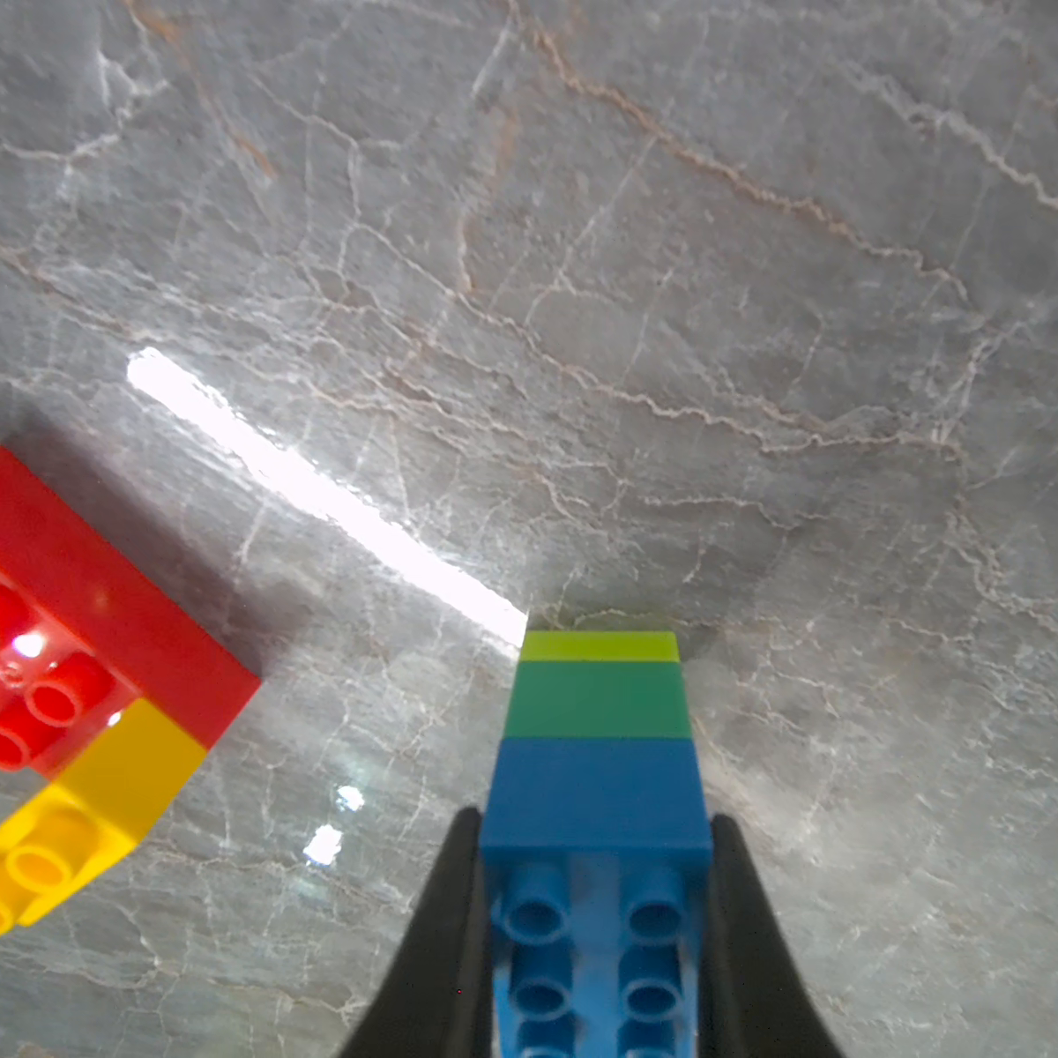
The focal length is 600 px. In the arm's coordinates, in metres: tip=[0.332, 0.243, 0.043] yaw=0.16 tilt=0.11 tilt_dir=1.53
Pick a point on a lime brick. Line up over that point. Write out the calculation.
Lime brick: at (600, 646)
Spot straight below the gripper: (591, 853)
Offset right in the image ≈ 0.003 m
Offset up in the image ≈ 0.017 m
Image right, in the arm's axes = (cos(yaw), sin(yaw)) = (cos(0.16), sin(0.16)) = (0.987, 0.159)
Image up, in the arm's axes = (-sin(yaw), cos(yaw)) = (-0.159, 0.987)
Move = offset right * image right + offset up * image up = 0.003 * (0.987, 0.159) + 0.017 * (-0.159, 0.987) = (0.000, 0.017) m
Target = tip + move = (0.332, 0.243) + (0.000, 0.017) = (0.332, 0.260) m
Distance to move = sqrt(0.000^2 + 0.017^2) = 0.017 m
Lined up before the move (within 0.02 m)? 0.017 < 0.02, so yes
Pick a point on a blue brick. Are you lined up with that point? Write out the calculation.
Blue brick: at (595, 788)
Spot straight below the gripper: (591, 853)
Offset right in the image ≈ 0.000 m
Offset up in the image ≈ 0.014 m
Image right, in the arm's axes = (cos(yaw), sin(yaw)) = (cos(0.16), sin(0.16)) = (0.987, 0.159)
Image up, in the arm's axes = (-sin(yaw), cos(yaw)) = (-0.159, 0.987)
Move = offset right * image right + offset up * image up = 0.000 * (0.987, 0.159) + 0.014 * (-0.159, 0.987) = (-0.002, 0.014) m
Target = tip + move = (0.332, 0.243) + (-0.002, 0.014) = (0.330, 0.257) m
Distance to move = sqrt((-0.002)^2 + 0.014^2) = 0.014 m
Lined up (within 0.02 m)? 0.014 < 0.02, so yes
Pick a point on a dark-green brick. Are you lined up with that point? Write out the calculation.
Dark-green brick: at (595, 701)
Spot straight below the gripper: (591, 853)
Offset right in the image ≈ 0.002 m
Offset up in the image ≈ 0.016 m
Image right, in the arm's axes = (cos(yaw), sin(yaw)) = (cos(0.16), sin(0.16)) = (0.987, 0.159)
Image up, in the arm's axes = (-sin(yaw), cos(yaw)) = (-0.159, 0.987)
Move = offset right * image right + offset up * image up = 0.002 * (0.987, 0.159) + 0.016 * (-0.159, 0.987) = (-0.001, 0.016) m
Target = tip + move = (0.332, 0.243) + (-0.001, 0.016) = (0.331, 0.259) m
Distance to move = sqrt((-0.001)^2 + 0.016^2) = 0.016 m
Lined up (within 0.02 m)? 0.016 < 0.02, so yes
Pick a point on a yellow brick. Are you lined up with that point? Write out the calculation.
Yellow brick: at (95, 808)
Spot straight below the gripper: (591, 853)
Offset right in the image ≈ -0.079 m
Offset up in the image ≈ 0.007 m
Image right, in the arm's axes = (cos(yaw), sin(yaw)) = (cos(0.16), sin(0.16)) = (0.987, 0.159)
Image up, in the arm's axes = (-sin(yaw), cos(yaw)) = (-0.159, 0.987)
Move = offset right * image right + offset up * image up = -0.079 * (0.987, 0.159) + 0.007 * (-0.159, 0.987) = (-0.079, -0.006) m
Target = tip + move = (0.332, 0.243) + (-0.079, -0.006) = (0.253, 0.237) m
Distance to move = sqrt((-0.079)^2 + (-0.006)^2) = 0.079 m
Lined up (within 0.02 m)? 0.079 >= 0.02, so no
